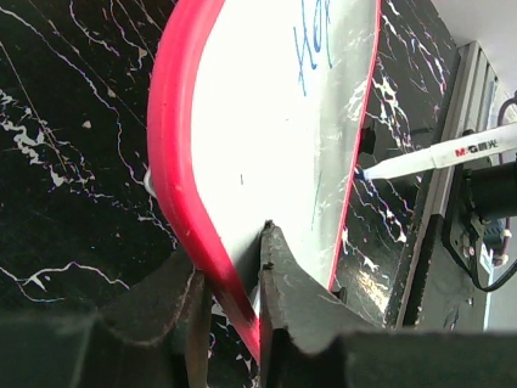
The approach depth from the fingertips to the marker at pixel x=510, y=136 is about 4.4 cm.
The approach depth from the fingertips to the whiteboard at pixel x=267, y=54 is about 2.4 cm.
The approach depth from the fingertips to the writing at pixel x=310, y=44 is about 7.0 cm.
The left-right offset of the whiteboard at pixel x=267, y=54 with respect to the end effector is 0.9 cm right.
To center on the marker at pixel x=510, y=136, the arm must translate right.
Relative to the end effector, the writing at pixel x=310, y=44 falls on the right.
